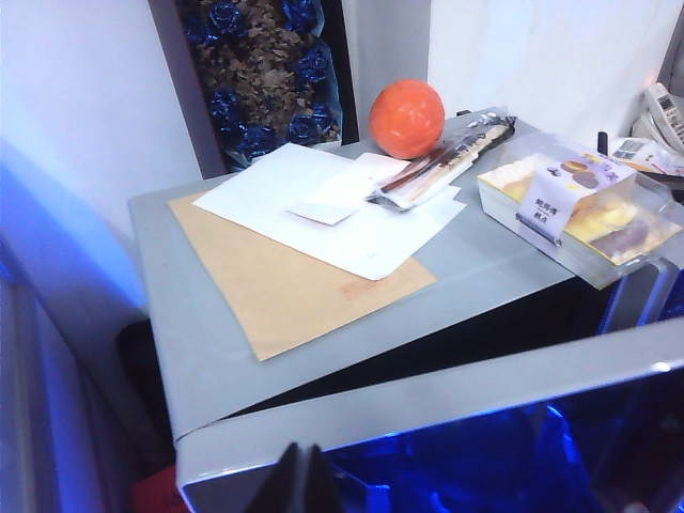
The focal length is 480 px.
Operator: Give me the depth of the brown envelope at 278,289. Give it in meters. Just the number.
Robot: 0.364
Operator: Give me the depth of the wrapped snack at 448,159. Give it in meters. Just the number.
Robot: 0.475
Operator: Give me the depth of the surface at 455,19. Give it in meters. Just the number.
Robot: 0.669
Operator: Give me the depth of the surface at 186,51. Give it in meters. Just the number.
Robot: 0.578
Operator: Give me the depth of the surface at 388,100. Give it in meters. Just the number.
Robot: 0.475
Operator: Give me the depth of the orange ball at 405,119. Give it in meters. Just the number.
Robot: 0.468
